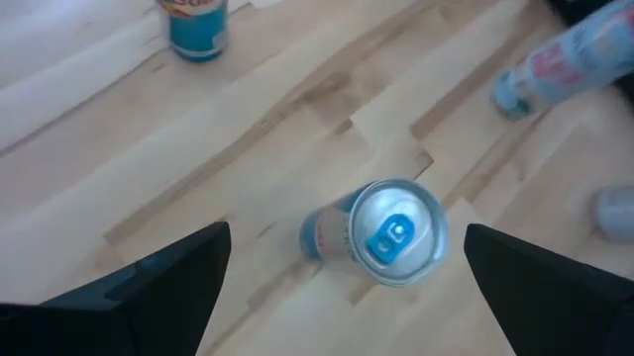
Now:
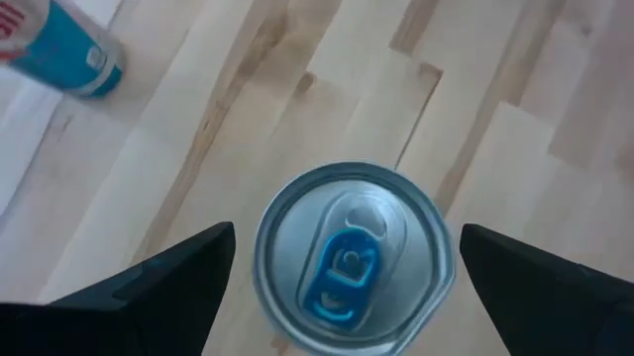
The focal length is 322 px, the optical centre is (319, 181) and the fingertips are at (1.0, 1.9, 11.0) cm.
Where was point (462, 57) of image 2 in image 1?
[448, 157]
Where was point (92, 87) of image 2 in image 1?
[199, 54]
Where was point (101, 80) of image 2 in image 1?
[208, 53]
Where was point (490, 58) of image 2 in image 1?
[464, 167]
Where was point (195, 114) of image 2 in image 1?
[260, 109]
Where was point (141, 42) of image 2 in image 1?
[243, 40]
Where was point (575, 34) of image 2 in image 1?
[515, 176]
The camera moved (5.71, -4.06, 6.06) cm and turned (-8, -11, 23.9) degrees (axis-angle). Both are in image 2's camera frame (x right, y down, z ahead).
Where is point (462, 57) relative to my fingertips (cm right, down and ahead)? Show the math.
Match in image 1: (448, 157)
Lens distortion: small
With the camera's turn undone = (448, 157) rotated by (8, 11, -23.9) degrees = (496, 36)
Shift in x = 496 - 462 = 34 px
Pixels from centre = 496 - 319 = 177 px
Depth = (focal length × move right - pixels from centre × move ahead) / shift = (322 × 5.71 - 177 × 6.06) / 34 = (1838.62 - 1072.62) / 34 = 766 / 34 = 22.5 cm
Right of the camera = (x - centre x) × depth / focal length = (462 - 319) × 22.5 / 322 = 10.0 cm
Down from the camera = (y - centre y) × depth / focal length = (57 - 181) × 22.5 / 322 = -8.7 cm
From the fingertips = (right, down, depth) - fingertips = (10.0, -8.7, 22.5) - (1.0, 1.9, 11.0) = (9.0, -10.6, 11.5) cm
Would the fingertips close on that exact spot? no
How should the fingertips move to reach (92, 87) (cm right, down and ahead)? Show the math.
Match in image 1: (199, 54)
Lens distortion: small
With the camera's turn undone = (199, 54) rotated by (8, 11, -23.9) degrees = (211, 58)
Shift in x = 211 - 92 = 119 px
Pixels from centre = 211 - 319 = -108 px
Depth = (focal length × move right - pixels from centre × move ahead) / shift = (322 × 5.71 - (-108) × 6.06) / 119 = (1838.62 - (-654.48)) / 119 = 2493.1 / 119 = 21.0 cm
Right of the camera ≈ -15.1 cm
Down from the camera ≈ -6.2 cm
From the fingertips = (right, down, depth) - fingertips = (-15.1, -6.2, 21.0) - (1.0, 1.9, 11.0) = (-16.1, -8.1, 10.0) cm
Would the fingertips close on that exact spot? no
